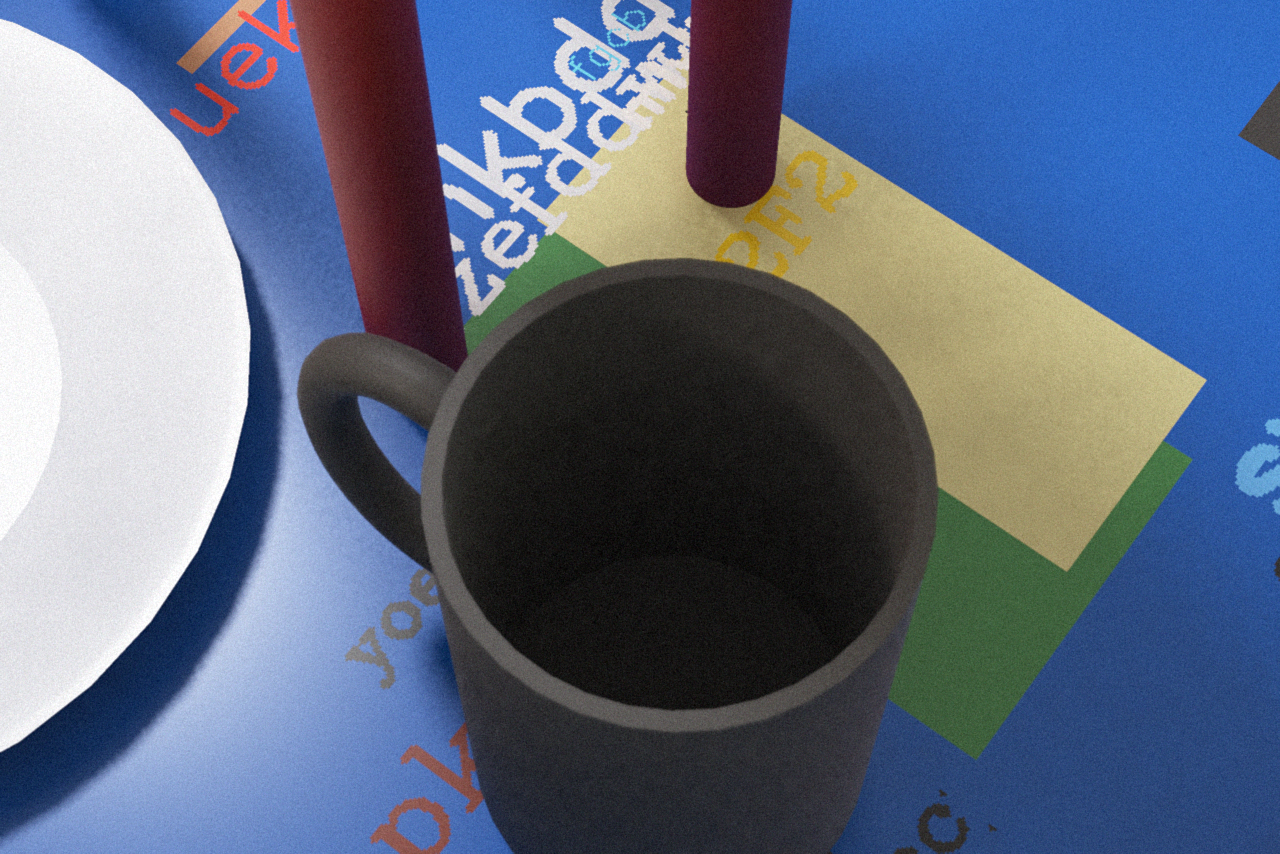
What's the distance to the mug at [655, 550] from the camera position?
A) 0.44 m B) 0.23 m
A) 0.44 m
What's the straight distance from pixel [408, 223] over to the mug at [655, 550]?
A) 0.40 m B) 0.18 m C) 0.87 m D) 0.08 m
D) 0.08 m
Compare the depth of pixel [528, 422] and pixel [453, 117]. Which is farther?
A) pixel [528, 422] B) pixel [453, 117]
B) pixel [453, 117]
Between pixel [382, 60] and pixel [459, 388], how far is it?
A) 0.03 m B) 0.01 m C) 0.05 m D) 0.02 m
C) 0.05 m
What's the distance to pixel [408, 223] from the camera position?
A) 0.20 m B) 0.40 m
B) 0.40 m
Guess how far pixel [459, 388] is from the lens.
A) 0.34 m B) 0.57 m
A) 0.34 m
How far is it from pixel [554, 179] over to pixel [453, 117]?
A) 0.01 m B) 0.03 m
B) 0.03 m
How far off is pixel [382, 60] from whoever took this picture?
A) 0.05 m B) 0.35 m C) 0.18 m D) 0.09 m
B) 0.35 m
